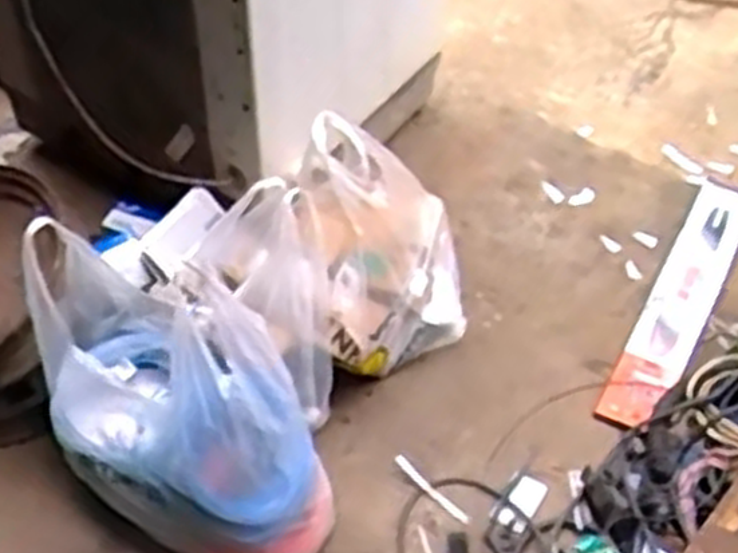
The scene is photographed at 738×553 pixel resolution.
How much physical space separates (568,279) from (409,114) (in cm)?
45.7

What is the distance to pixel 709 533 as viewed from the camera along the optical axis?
459mm

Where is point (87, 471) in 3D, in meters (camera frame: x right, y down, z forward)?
(-0.353, 0.246, 1.337)

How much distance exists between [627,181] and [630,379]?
1.460 feet

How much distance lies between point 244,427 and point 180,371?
98 mm

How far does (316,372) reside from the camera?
4.658 feet

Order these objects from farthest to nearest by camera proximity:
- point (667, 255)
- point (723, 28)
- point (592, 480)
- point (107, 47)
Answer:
1. point (723, 28)
2. point (667, 255)
3. point (107, 47)
4. point (592, 480)

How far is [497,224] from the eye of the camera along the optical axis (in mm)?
1764

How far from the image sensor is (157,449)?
1.237 m

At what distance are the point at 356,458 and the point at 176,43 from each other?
0.631m

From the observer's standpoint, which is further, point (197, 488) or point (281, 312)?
point (281, 312)

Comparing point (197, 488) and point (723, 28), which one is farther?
point (723, 28)

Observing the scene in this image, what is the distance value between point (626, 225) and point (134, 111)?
814 mm

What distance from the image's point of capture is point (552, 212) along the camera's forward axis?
174.3 cm

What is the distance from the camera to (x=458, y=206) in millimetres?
1780

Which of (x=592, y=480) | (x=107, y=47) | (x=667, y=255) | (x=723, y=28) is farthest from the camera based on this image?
(x=723, y=28)

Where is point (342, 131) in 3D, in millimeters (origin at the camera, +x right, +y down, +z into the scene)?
(-37, -200, 1452)

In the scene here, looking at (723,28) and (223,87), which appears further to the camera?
(723,28)

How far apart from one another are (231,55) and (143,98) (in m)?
0.207

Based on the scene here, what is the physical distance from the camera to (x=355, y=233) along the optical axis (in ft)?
4.598

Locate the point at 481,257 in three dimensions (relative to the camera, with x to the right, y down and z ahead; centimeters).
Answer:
(18.9, -3.1, 174.3)

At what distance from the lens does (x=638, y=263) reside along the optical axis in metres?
1.654

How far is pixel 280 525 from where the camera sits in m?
1.280
